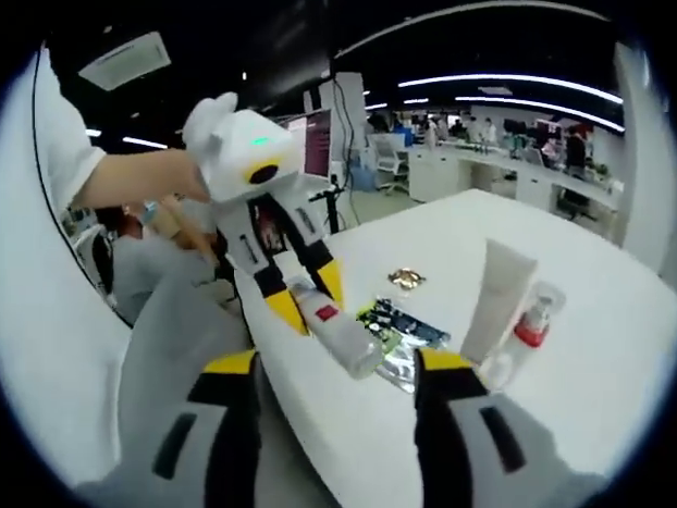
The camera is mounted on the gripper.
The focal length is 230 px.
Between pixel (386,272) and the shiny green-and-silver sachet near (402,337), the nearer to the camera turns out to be the shiny green-and-silver sachet near (402,337).
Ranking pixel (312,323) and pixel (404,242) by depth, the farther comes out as pixel (404,242).
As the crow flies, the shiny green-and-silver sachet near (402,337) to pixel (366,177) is 347.8 cm.
